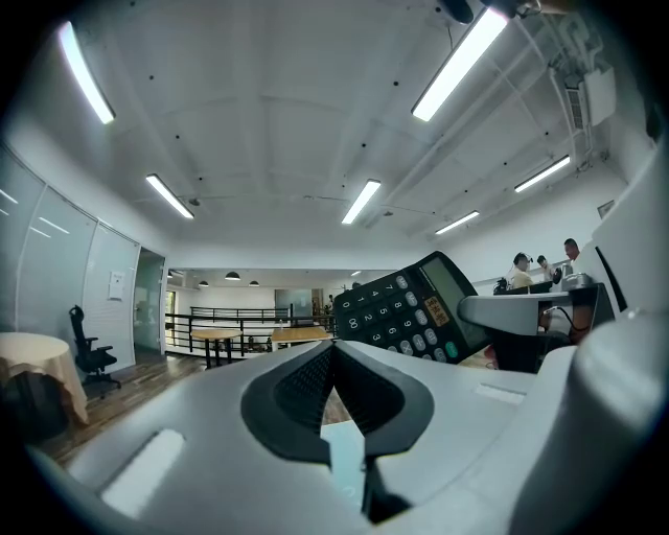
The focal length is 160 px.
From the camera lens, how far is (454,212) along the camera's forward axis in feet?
11.759

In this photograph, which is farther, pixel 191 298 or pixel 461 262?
pixel 191 298

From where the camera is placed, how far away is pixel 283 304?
575.4 centimetres

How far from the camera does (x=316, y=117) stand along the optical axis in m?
1.716

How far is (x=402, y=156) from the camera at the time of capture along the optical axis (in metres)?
2.293

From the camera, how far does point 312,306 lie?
5958mm

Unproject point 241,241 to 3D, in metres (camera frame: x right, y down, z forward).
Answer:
(-2.259, -0.547, 3.608)

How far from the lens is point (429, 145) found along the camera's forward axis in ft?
6.533

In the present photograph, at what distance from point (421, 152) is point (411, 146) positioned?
23.6cm

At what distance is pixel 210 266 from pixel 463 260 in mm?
7175

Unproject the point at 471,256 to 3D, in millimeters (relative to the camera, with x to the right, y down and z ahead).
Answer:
(4271, -221, 3899)

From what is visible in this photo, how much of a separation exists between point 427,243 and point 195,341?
7875mm

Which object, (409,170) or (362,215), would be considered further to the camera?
(362,215)

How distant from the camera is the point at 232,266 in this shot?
3.432 meters

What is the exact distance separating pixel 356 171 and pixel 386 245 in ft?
8.426

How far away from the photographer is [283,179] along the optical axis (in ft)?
9.353

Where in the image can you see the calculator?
[413,311]

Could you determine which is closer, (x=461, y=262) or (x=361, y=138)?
(x=361, y=138)
